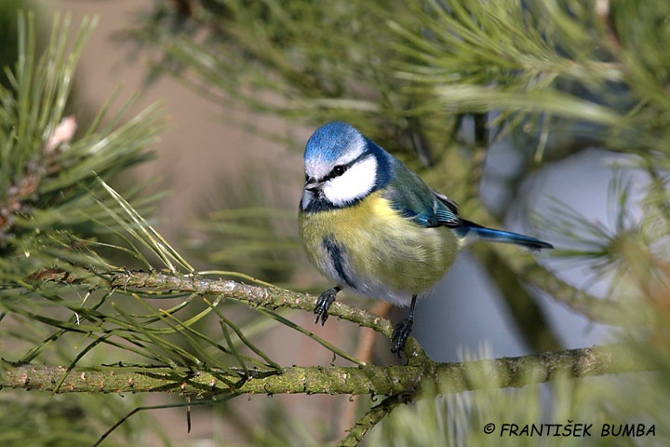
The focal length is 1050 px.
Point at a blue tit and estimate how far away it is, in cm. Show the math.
Position in the image: (379, 224)
Edge pixels: (304, 161), (442, 277)
Size in the image = √((442 − 304)² + (277 − 161)²) = 180 px
True size ≈ 6.6 cm
Depth = focal length × true size ÷ size in the image = 1050 × 6.6 ÷ 180 = 38.5 cm
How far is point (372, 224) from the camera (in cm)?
38.2
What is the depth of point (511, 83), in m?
0.309
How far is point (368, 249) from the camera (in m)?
0.377
